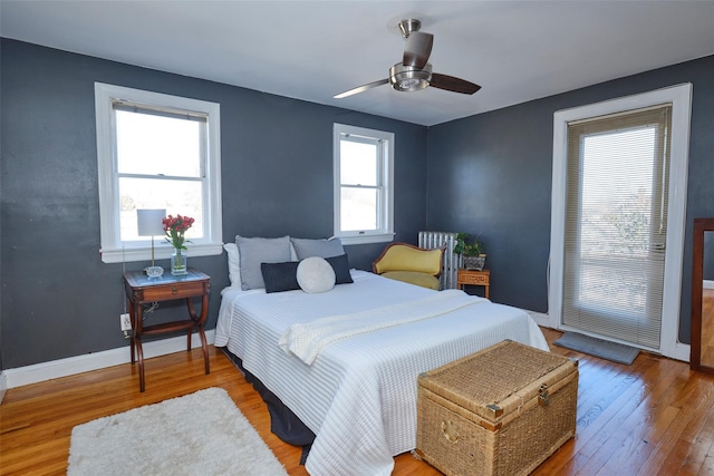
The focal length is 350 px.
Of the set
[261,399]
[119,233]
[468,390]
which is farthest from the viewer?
[119,233]

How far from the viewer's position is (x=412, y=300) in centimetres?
276

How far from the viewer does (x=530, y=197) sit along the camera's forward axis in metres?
4.02

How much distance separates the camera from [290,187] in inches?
151

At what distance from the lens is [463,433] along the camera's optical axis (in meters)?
1.61

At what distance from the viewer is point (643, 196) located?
3.21 meters

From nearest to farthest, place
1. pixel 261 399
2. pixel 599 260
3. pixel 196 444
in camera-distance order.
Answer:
pixel 196 444 → pixel 261 399 → pixel 599 260

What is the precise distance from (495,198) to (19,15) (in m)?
4.45

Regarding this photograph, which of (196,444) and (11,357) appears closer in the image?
(196,444)

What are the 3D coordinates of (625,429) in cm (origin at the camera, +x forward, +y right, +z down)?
(211, 159, 114)

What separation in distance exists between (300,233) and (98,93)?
2121mm

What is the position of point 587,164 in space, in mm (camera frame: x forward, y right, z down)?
(3582, 2325, -743)

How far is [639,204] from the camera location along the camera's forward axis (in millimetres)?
3240

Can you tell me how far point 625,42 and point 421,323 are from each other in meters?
2.51

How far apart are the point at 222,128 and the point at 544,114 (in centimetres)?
335

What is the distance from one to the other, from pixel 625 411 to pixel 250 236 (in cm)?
331

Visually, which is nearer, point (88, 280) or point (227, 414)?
point (227, 414)

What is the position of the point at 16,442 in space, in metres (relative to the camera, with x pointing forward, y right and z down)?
(2.01, -1.93, 1.16)

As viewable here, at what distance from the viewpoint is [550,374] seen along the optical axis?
1819mm

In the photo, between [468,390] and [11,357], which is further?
[11,357]

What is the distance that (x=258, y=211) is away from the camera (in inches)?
143

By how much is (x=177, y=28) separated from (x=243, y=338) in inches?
87.8

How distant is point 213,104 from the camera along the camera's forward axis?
3314 mm
